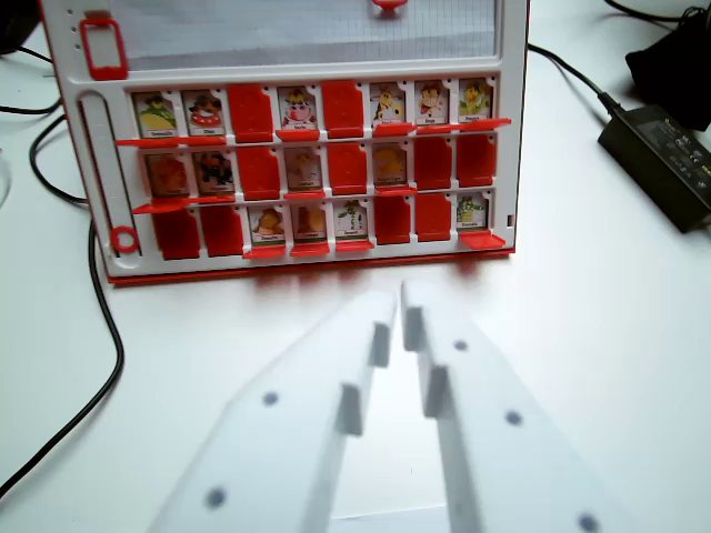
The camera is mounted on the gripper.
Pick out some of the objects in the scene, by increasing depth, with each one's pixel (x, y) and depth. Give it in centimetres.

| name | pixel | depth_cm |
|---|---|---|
| black power adapter | [660, 154] | 32.6 |
| black fabric object | [673, 74] | 37.3 |
| black cable | [610, 103] | 37.8 |

